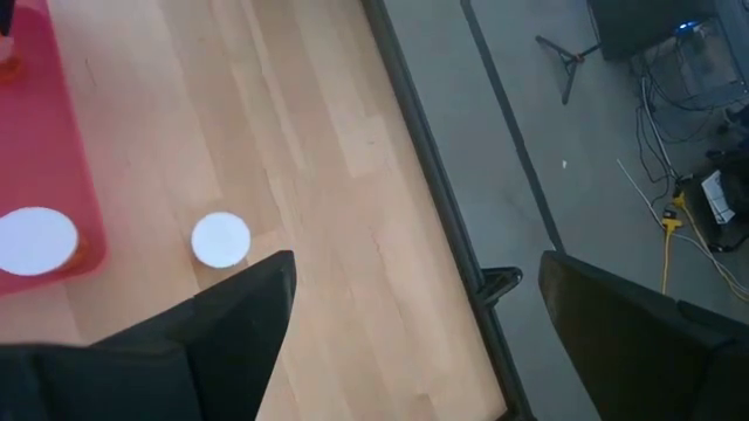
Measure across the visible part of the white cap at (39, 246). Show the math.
Physical size ≈ 4.5 cm
Edges: (39, 207), (39, 274)
Apparent size = 274 − 207 = 67 px
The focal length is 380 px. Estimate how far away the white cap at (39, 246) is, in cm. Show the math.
Distance = focal length × physical size ÷ apparent size = 380 × 4.5 ÷ 67 = 25.5 cm
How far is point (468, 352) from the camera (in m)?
0.478
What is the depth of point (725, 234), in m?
2.422
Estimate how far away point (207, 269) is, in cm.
35.6
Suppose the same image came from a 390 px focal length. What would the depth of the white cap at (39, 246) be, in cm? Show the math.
Distance = focal length × physical size ÷ apparent size = 390 × 4.5 ÷ 67 = 26.2 cm
